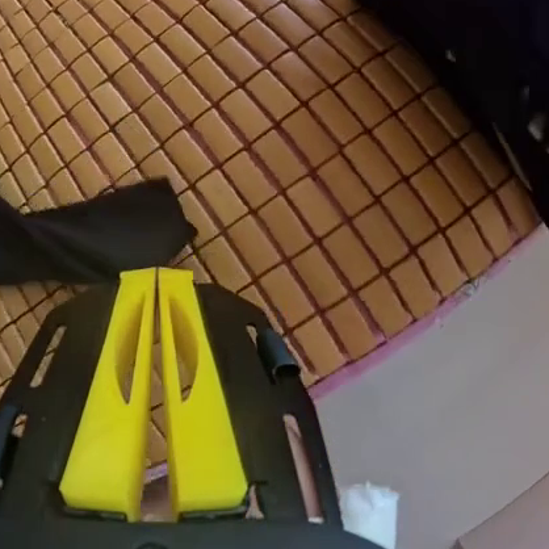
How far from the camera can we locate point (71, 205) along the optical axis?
32.1cm

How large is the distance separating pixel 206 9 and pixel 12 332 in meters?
0.416

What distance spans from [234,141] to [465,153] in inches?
8.36

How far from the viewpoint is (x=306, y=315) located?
323 millimetres

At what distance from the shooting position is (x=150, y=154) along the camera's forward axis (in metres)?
0.329

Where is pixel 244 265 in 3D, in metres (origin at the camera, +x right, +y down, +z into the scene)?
(-0.025, -0.007, 0.325)

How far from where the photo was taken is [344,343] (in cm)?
32.3

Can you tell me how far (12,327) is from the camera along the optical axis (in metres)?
0.334

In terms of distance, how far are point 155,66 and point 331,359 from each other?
1.072 ft

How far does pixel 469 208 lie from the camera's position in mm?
317

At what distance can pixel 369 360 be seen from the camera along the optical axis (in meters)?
0.321

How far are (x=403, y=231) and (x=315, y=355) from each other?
12.9 centimetres

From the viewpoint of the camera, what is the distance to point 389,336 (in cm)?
32.1

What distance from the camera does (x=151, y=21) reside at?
1.071 ft

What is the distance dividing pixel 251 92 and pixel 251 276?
16.9 centimetres

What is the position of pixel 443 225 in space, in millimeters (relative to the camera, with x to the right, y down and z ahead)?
(150, -41, 317)

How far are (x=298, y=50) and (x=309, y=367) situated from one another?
0.288m

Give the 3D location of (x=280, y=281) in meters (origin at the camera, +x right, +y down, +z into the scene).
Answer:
(0.005, 0.006, 0.324)
